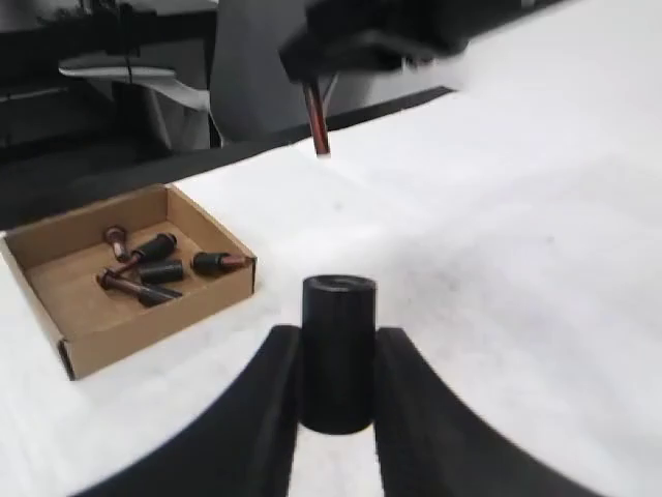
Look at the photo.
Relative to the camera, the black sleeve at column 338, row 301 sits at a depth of 0.11 m.
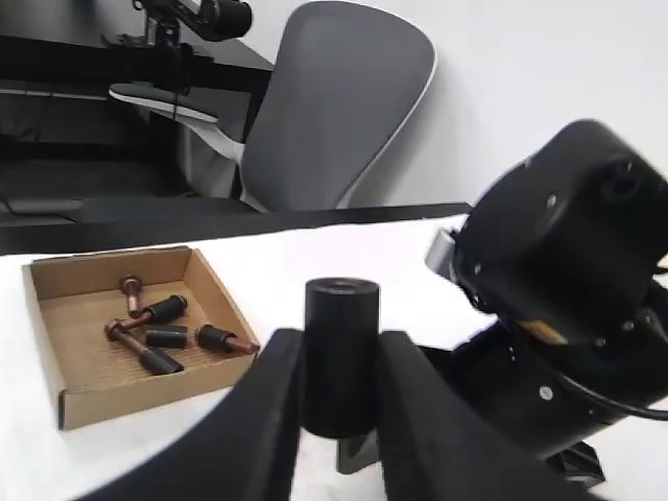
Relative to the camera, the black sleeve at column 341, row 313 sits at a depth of 0.11 m.
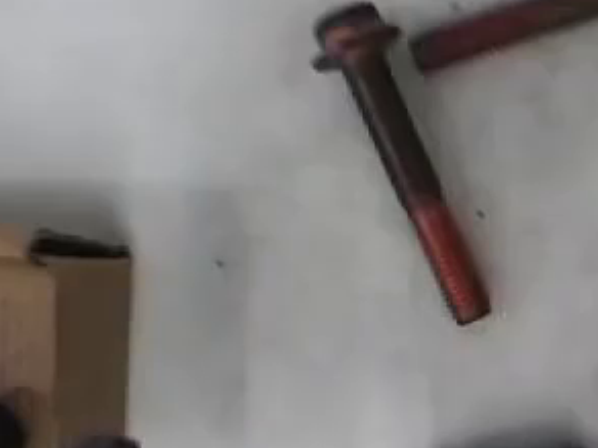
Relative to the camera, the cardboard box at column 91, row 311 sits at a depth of 0.23 m.
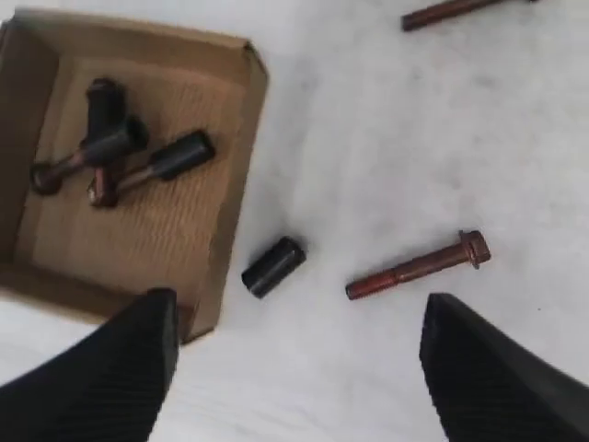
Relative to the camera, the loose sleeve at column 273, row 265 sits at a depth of 0.25 m.
